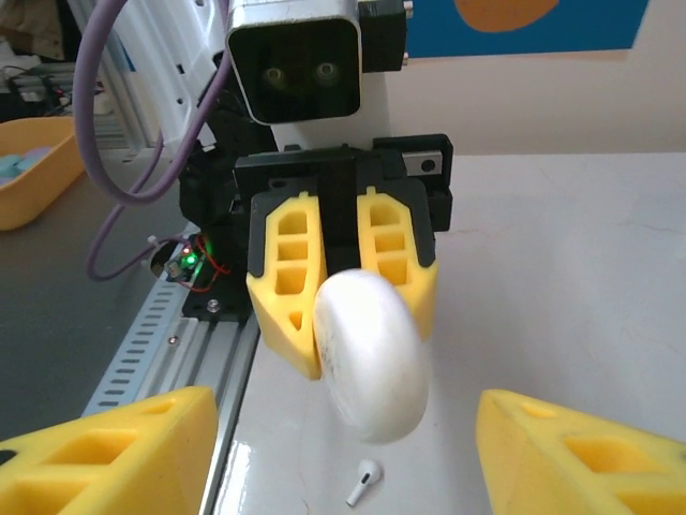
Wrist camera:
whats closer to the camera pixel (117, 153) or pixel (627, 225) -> Pixel (627, 225) is the nearer one.
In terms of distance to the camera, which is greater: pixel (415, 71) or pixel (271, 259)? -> Pixel (415, 71) is the farther one.
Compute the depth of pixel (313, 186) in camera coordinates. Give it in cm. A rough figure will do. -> I'd estimate 16 centimeters.
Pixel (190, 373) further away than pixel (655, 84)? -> no
